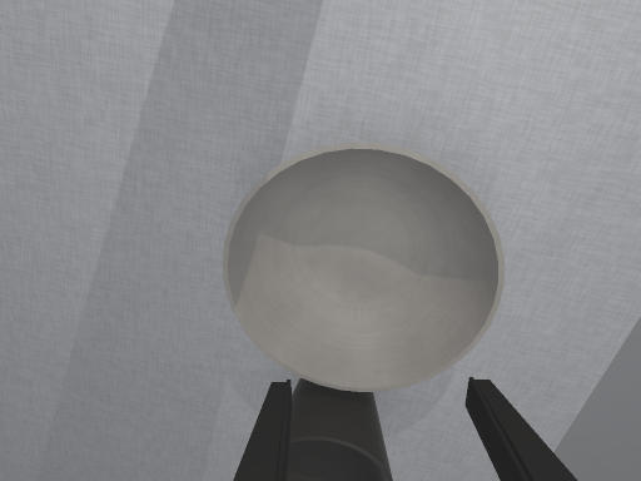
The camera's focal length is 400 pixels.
Seen from the camera, the cup at pixel (339,426) lies at a depth of twenty-three centimetres.
Depth comparison of the spot at (208,426) and the bowl at pixel (363,267): the farther is the spot at (208,426).
Measured from the camera, the spot at (574,298) is twenty-five centimetres away.
In camera coordinates, the spot at (104,98) has a depth of twenty-four centimetres.
The distance from the camera to the spot at (437,276) is twenty-four centimetres.
The spot at (328,348) is at a depth of twenty-six centimetres.
